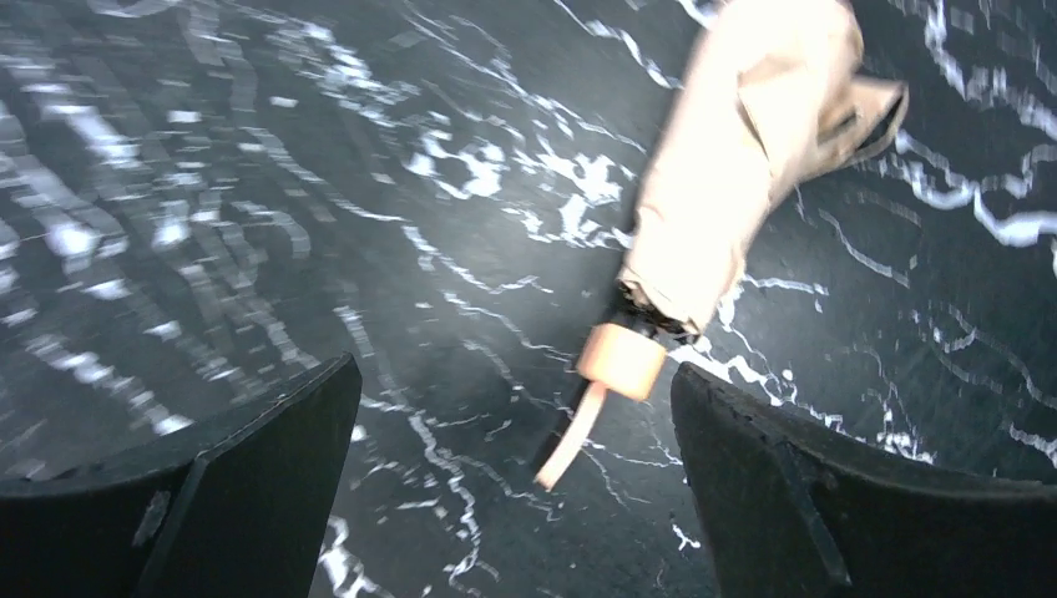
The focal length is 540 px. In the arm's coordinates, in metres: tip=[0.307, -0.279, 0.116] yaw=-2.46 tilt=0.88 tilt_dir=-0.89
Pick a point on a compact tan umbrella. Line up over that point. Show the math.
Compact tan umbrella: at (775, 118)
Spot straight below the gripper: (512, 342)
Offset right in the image ≈ 0.100 m
Offset up in the image ≈ 0.089 m
Image right, in the arm's axes = (cos(yaw), sin(yaw)) = (cos(-2.46), sin(-2.46)) = (-0.777, -0.630)
Image up, in the arm's axes = (-sin(yaw), cos(yaw)) = (0.630, -0.777)
Move = offset right · image right + offset up · image up = 0.100 · (-0.777, -0.630) + 0.089 · (0.630, -0.777) = (-0.022, -0.132) m
New position = tip + move = (0.307, -0.279) + (-0.022, -0.132) = (0.285, -0.411) m
Distance to move = √((-0.022)² + (-0.132)²) = 0.134 m
Lined up before the move (within 0.02 m)? 0.134 ≥ 0.02, so no
